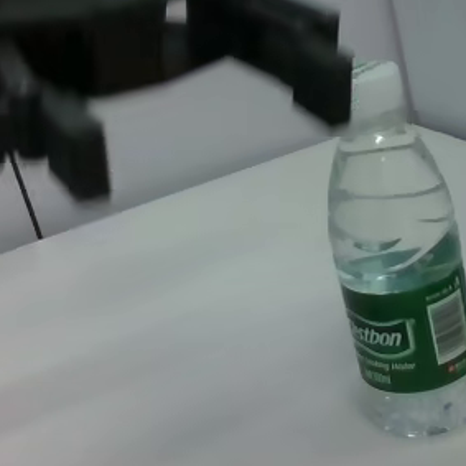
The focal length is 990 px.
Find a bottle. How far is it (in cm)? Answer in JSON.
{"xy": [392, 224], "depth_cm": 44.2}
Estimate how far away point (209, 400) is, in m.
0.556
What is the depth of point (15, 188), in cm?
86.8
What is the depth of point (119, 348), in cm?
64.0
